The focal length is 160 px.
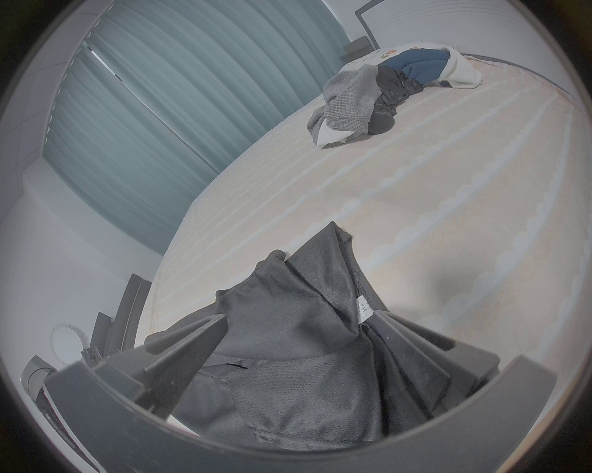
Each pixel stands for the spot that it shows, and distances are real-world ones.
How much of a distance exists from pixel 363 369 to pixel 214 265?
33.2 cm

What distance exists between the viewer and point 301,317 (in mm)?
136

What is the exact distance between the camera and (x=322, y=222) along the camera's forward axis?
20.7 centimetres

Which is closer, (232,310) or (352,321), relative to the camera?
(352,321)

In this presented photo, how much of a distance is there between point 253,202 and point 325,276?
296 millimetres

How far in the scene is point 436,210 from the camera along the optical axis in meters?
0.126

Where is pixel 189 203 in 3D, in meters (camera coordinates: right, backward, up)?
(-1.151, -1.519, 0.370)

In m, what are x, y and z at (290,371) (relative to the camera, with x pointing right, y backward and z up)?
(-0.005, -0.115, -0.118)

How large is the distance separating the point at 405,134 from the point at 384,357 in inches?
11.99

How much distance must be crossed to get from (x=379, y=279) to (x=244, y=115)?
151.9 centimetres

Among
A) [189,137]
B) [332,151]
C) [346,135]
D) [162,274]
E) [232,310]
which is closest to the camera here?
[232,310]

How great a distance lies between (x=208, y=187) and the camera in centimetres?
114.4

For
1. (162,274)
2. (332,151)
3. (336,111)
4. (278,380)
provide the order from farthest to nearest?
(162,274) > (332,151) > (336,111) > (278,380)

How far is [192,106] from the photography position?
93.2 centimetres

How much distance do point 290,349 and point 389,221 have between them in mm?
159

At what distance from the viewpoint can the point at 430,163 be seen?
0.152 meters

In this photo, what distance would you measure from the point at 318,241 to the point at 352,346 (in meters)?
0.102

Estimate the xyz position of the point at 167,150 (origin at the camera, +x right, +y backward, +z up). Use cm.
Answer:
(-117.7, -111.0, 79.6)

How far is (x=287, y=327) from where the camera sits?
13.7cm

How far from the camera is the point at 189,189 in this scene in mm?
1424

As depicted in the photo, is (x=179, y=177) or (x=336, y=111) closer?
(x=336, y=111)

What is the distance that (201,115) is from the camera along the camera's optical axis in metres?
1.011
